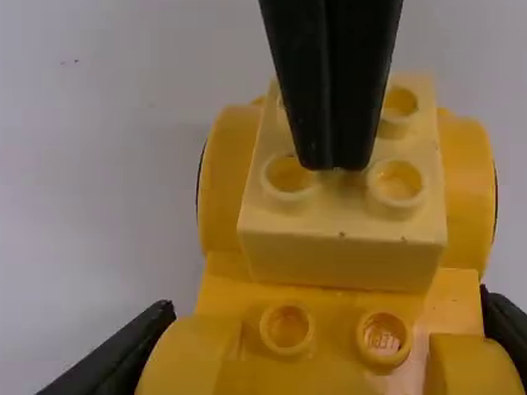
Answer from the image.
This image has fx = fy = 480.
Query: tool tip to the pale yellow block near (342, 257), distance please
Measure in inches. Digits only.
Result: 1.1
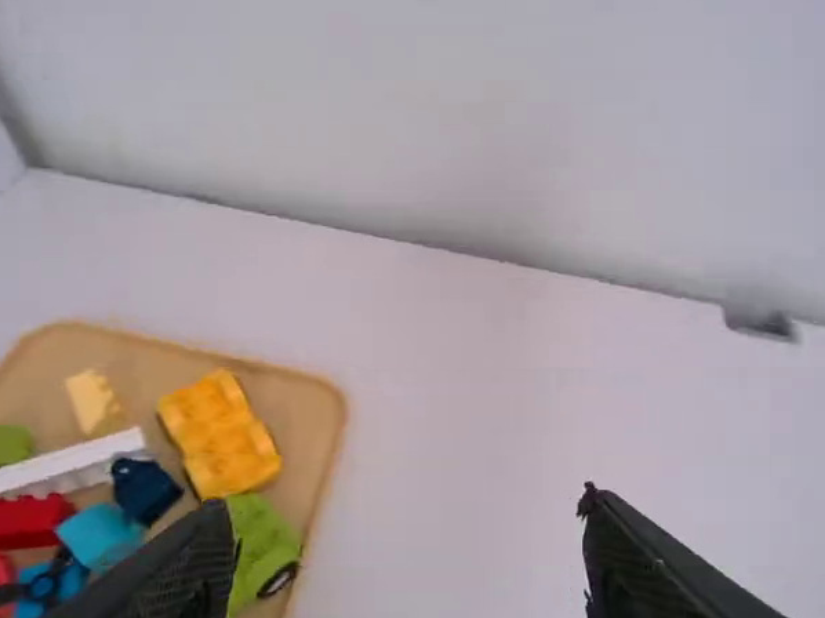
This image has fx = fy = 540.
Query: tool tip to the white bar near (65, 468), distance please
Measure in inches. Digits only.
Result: 12.6
